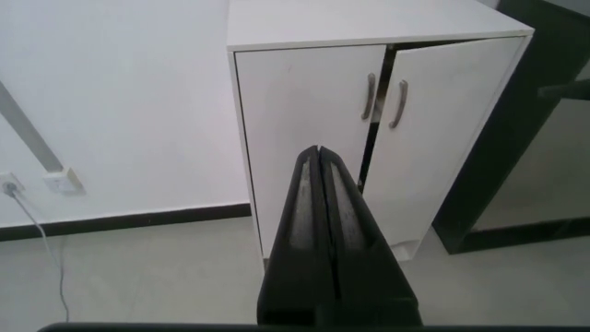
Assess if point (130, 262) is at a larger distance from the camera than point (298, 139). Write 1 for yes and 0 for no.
1

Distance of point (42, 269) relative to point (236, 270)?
Around 708 millimeters.

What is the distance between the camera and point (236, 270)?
Around 1113 millimeters.

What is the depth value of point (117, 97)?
Around 843 millimeters.

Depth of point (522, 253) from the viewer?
Around 1196 millimeters.

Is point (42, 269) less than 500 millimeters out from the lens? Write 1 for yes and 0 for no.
0

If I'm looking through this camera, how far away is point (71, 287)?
Around 1066 millimeters.

